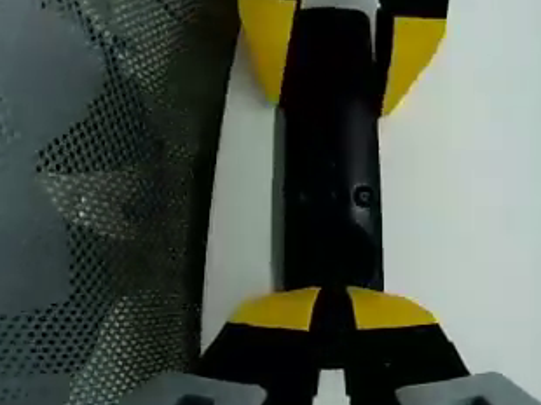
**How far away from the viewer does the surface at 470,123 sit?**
About 0.145 m.

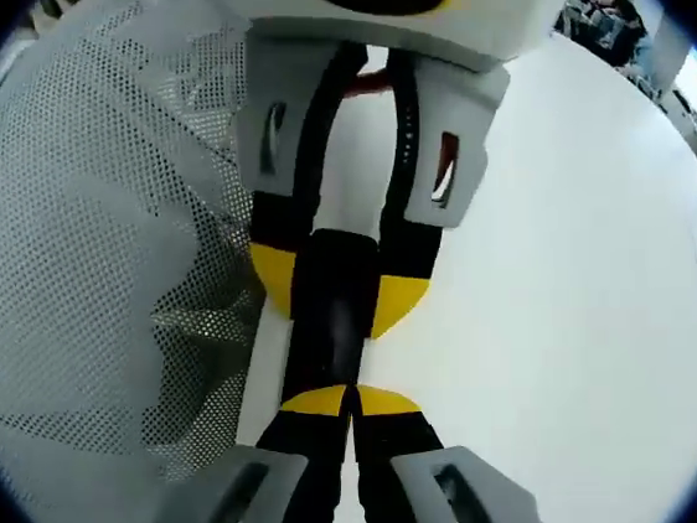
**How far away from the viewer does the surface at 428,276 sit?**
About 0.101 m.

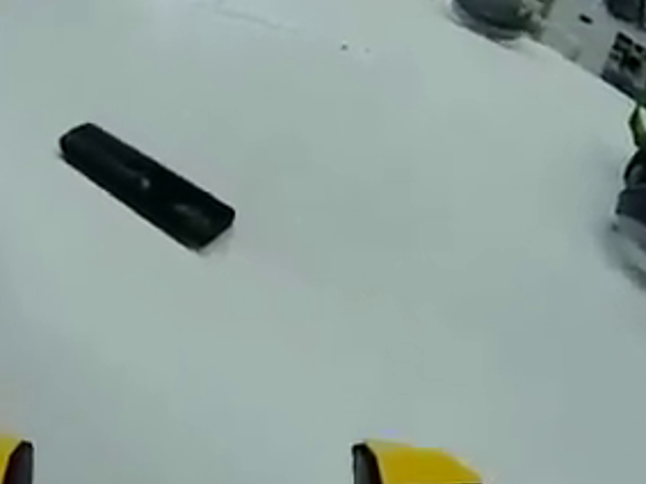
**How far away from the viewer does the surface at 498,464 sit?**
About 0.249 m.

